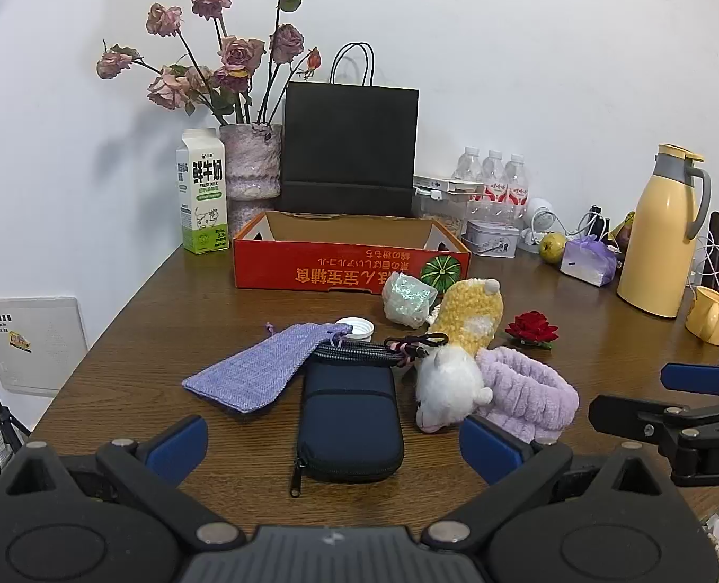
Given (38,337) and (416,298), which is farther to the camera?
(38,337)

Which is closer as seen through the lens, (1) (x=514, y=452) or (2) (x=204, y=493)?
(1) (x=514, y=452)

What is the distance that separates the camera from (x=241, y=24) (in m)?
0.676

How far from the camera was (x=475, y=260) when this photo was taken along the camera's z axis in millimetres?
758

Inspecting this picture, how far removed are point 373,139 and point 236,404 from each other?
58.5 cm

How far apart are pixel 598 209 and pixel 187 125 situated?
1043 millimetres

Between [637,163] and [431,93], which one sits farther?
[637,163]

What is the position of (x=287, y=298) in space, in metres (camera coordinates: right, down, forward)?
(-0.095, 0.008, 0.515)

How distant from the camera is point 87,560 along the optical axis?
0.037m

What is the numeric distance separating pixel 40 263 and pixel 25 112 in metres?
0.406

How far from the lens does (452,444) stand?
277mm

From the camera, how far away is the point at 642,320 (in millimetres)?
545

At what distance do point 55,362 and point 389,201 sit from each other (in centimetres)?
99.7

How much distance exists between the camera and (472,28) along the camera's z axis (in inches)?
29.03

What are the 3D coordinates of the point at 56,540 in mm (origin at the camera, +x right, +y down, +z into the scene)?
(-48, 39, 39)

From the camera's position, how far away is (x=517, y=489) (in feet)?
0.228

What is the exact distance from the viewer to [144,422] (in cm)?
26.7

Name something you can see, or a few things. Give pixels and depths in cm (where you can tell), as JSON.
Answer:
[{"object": "black cord", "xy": [369, 349]}, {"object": "red box", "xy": [337, 273], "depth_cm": 52.9}, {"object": "lilac pouch", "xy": [263, 368], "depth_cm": 32.5}, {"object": "red rose", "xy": [533, 331], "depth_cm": 41.8}, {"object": "navy case", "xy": [350, 424], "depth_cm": 25.8}, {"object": "black bag", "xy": [350, 148], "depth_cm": 71.3}]
